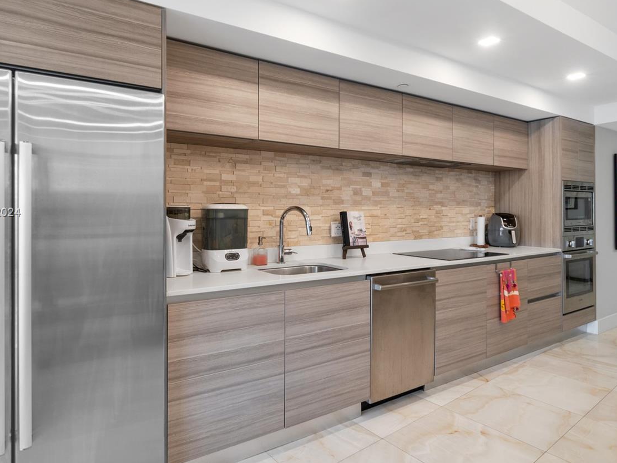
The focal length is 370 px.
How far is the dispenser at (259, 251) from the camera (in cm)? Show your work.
Opposite edges: (259, 236), (259, 265)
Real size ≈ 20.6 cm
Apparent size = 265 - 236 = 29 px
Distance = focal length · real size / apparent size = 370 · 20.6 / 29 = 262.8 cm
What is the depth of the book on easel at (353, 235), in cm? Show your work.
Opposite edges: (343, 211), (346, 258)
Real size ≈ 37.4 cm
Apparent size = √((346 - 343)² + (258 - 211)²) = 47 px
Distance = focal length · real size / apparent size = 370 · 37.4 / 47 = 294.4 cm
